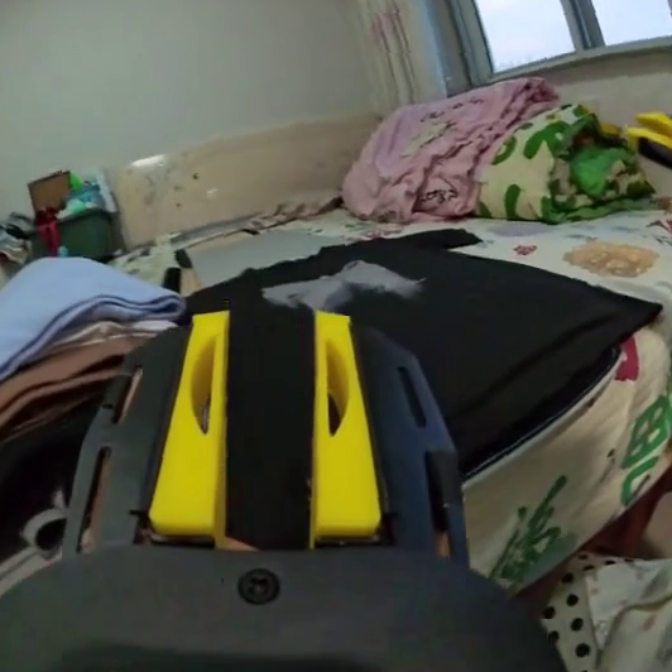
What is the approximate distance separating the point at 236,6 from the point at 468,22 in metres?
2.107

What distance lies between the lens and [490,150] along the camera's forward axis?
140.2 centimetres

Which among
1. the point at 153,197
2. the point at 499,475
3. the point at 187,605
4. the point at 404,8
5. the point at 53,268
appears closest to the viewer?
the point at 187,605

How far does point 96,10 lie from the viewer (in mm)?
1874

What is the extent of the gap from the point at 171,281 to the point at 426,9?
273.5 cm

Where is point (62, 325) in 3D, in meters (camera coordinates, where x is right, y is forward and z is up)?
(-0.298, 0.313, 0.007)

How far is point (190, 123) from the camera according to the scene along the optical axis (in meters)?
2.662

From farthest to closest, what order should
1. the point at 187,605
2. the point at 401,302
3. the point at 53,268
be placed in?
the point at 401,302 > the point at 53,268 > the point at 187,605

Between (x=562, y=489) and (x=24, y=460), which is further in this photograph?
(x=562, y=489)

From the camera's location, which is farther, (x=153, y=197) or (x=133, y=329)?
(x=153, y=197)

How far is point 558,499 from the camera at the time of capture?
0.373m

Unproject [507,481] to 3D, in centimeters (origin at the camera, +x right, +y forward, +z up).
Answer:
(18.1, 33.4, -15.0)

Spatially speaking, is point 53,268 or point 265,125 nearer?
point 53,268

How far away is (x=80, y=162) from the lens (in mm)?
2431

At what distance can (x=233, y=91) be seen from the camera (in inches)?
105.21

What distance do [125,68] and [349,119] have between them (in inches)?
87.37

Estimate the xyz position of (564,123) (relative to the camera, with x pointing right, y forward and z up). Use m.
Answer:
(1.030, 1.205, 0.867)

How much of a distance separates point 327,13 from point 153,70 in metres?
1.822

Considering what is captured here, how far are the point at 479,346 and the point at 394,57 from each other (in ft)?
9.980

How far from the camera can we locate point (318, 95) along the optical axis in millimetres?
2928

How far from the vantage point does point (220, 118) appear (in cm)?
273.2

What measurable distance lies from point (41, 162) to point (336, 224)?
9.521ft

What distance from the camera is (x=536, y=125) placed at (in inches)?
49.51
